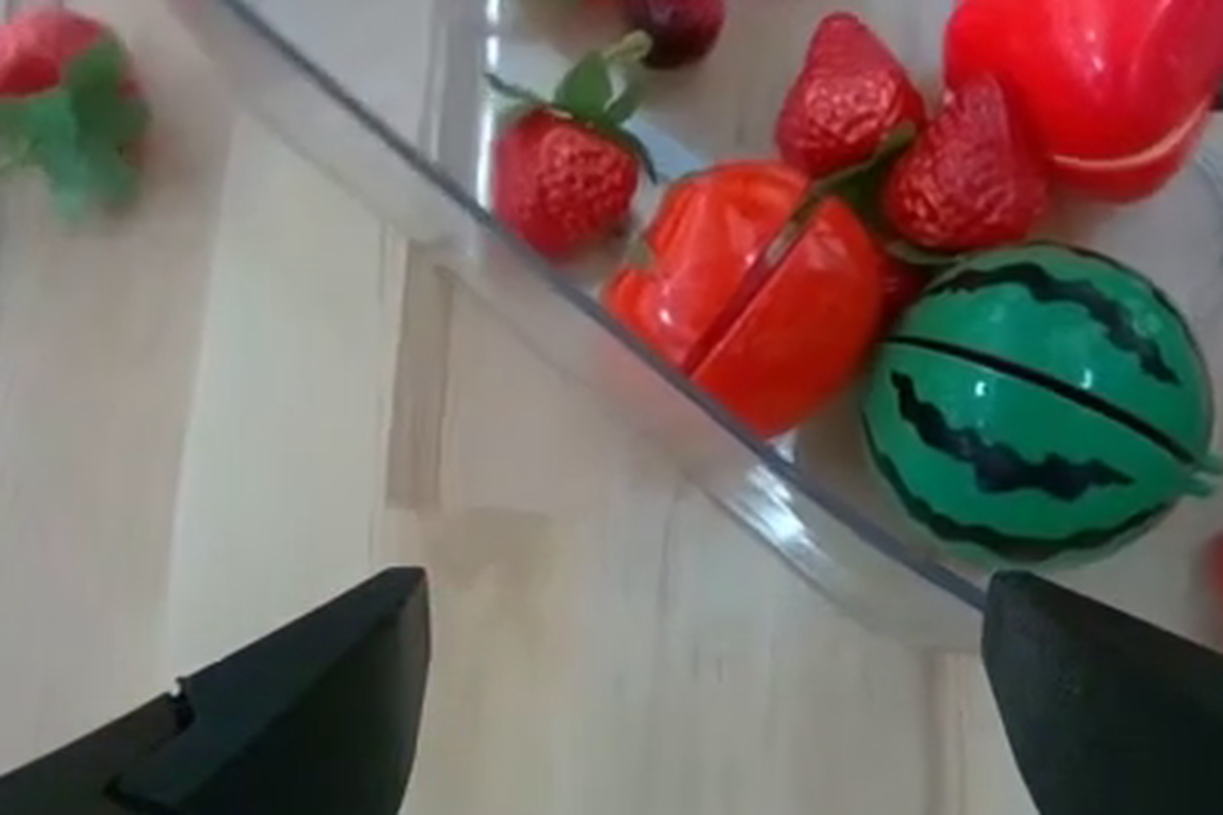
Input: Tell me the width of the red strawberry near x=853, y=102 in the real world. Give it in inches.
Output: 1.2 in
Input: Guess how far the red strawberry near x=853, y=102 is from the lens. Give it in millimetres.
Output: 206 mm
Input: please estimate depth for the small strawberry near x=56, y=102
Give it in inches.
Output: 7.9 in
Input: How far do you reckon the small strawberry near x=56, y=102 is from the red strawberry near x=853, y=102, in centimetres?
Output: 16.4 cm
